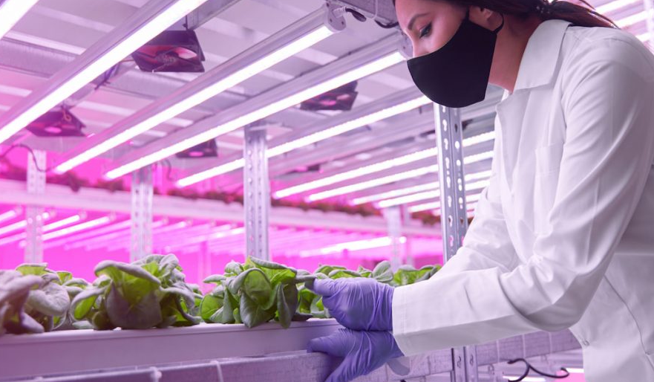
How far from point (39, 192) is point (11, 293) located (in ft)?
14.6

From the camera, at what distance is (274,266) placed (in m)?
1.68

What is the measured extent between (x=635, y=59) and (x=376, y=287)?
80 centimetres

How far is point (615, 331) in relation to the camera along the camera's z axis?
4.54 feet

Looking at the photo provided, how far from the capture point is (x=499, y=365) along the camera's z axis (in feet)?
10.1

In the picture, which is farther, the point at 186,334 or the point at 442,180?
the point at 442,180

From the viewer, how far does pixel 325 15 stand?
219 centimetres

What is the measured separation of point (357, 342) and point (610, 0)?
130 inches

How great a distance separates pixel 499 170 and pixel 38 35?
2636mm

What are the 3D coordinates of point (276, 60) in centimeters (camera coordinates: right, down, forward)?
(-20, -52, 253)

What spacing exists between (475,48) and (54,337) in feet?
3.76

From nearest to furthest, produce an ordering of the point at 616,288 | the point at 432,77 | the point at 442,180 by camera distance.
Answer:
the point at 616,288 → the point at 432,77 → the point at 442,180

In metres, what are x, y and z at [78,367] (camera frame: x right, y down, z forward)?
(-0.48, 0.34, 1.25)

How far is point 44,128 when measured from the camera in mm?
4263

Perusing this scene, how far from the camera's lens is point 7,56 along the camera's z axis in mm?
3271

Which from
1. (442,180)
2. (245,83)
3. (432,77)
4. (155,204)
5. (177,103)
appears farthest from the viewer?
(155,204)

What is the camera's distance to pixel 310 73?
2.91 m

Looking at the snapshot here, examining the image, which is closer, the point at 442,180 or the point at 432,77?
the point at 432,77

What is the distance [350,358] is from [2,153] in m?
4.51

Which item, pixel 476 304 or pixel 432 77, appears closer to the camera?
pixel 476 304

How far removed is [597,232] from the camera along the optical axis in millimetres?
1233

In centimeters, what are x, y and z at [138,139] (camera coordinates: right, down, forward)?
(-156, -43, 533)

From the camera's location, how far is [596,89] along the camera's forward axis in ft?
4.14
